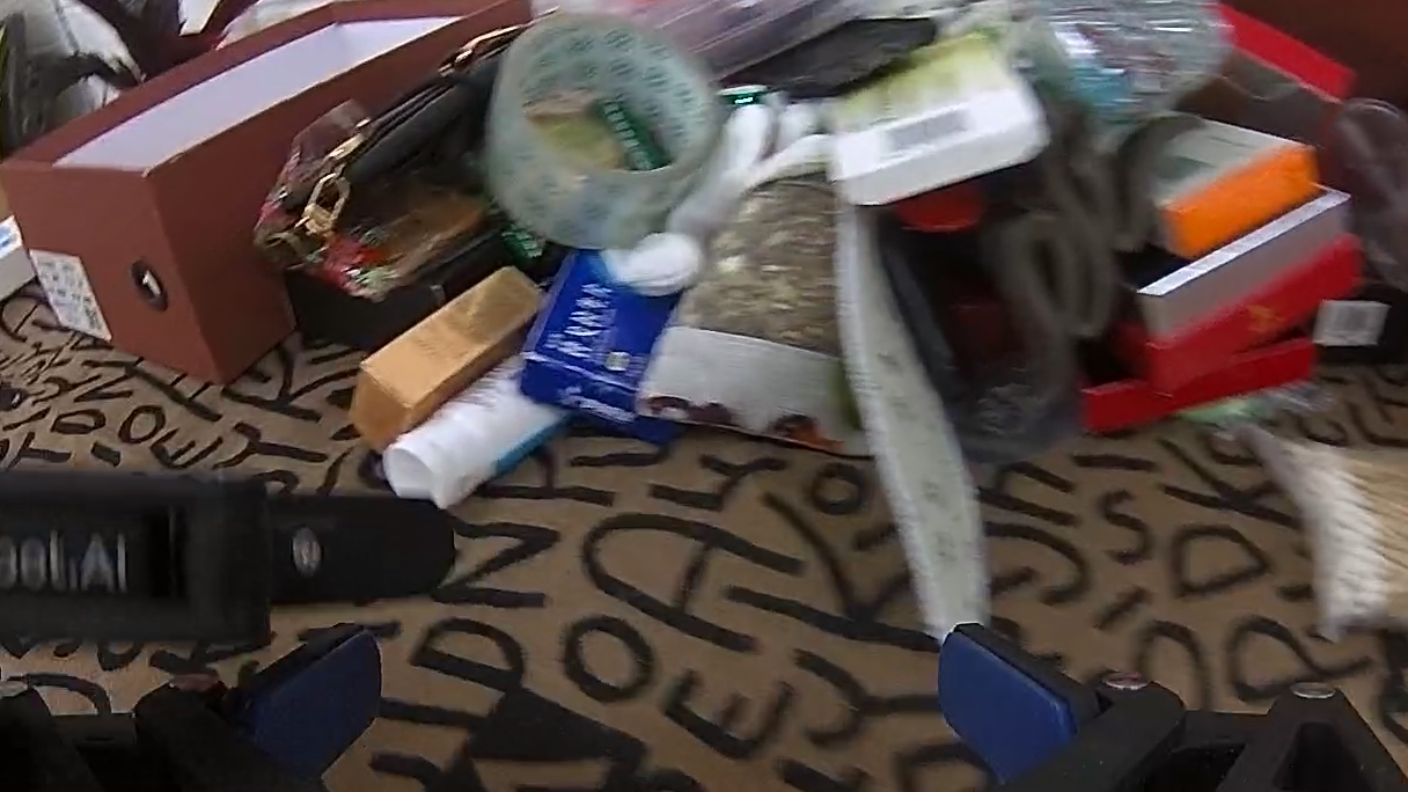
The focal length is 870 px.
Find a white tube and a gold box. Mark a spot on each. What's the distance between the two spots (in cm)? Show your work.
White tube: pixel (475, 442), depth: about 28.4 cm
Gold box: pixel (446, 356), depth: about 29.2 cm
Offset in the image plane: about 3.2 cm
Depth offset = 29.2 - 28.4 = 0.8 cm
Straight-line distance = sqrt(offset in the image plane^2 + depth offset^2) = sqrt(3.2^2 + 0.8^2) = 3.3 cm
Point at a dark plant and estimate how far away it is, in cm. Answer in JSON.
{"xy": [158, 33], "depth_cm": 48.7}
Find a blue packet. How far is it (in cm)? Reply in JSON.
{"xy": [593, 344], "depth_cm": 30.7}
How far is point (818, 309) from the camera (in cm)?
28.6
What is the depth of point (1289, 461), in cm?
24.5
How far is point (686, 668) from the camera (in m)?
0.230
